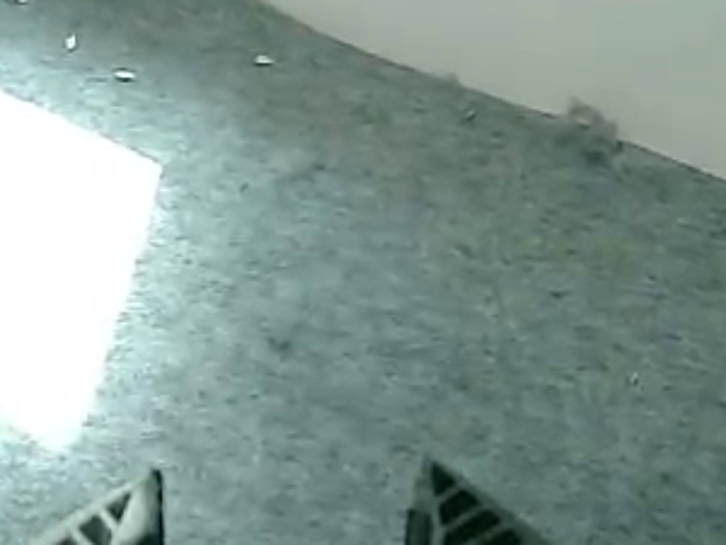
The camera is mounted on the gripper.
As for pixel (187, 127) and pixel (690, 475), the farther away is pixel (187, 127).
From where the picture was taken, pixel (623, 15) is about 47.2 cm away.
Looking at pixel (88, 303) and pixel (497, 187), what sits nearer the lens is pixel (88, 303).
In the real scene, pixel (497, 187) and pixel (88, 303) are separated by 17.9 cm, point to point.
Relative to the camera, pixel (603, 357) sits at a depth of 36.3 cm.
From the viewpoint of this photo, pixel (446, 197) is 43.5 cm away.
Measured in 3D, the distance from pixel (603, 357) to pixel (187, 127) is 19.7 cm.
